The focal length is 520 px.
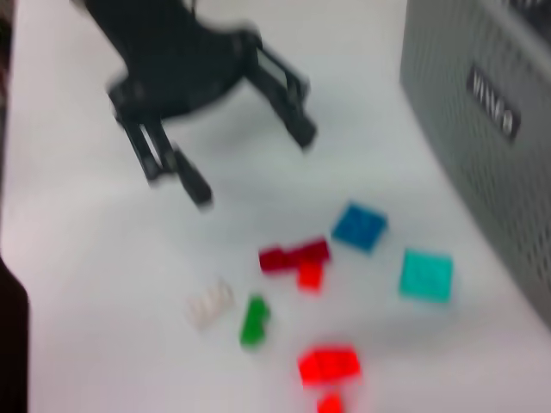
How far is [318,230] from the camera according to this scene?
1.266ft

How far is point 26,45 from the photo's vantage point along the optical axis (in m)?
0.548

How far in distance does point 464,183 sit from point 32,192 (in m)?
0.335

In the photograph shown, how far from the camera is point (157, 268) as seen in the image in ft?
1.234

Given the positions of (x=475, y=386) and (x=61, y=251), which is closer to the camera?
(x=475, y=386)

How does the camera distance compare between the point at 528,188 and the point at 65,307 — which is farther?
the point at 65,307

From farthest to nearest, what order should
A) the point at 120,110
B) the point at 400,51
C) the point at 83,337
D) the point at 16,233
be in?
the point at 400,51 > the point at 16,233 > the point at 83,337 > the point at 120,110

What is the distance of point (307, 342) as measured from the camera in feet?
1.102

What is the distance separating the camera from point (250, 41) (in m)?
0.303

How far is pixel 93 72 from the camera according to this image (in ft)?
1.683

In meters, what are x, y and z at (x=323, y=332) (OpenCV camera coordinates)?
(0.027, 0.080, 0.339)

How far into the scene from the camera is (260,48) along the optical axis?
1.024 feet

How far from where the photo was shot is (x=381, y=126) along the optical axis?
0.443m

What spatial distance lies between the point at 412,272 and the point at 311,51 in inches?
10.25

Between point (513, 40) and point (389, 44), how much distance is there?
25.6cm

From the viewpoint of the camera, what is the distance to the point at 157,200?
414mm

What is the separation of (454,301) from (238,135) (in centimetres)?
22.2

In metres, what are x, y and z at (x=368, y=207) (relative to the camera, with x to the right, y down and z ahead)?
(0.066, -0.001, 0.395)

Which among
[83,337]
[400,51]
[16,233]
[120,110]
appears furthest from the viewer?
[400,51]

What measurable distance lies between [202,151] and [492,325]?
0.847 feet

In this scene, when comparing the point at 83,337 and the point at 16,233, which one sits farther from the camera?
the point at 16,233

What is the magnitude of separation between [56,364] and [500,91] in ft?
1.042

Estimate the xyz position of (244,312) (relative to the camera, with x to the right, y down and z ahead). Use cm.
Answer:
(-2.5, 7.0, 35.1)
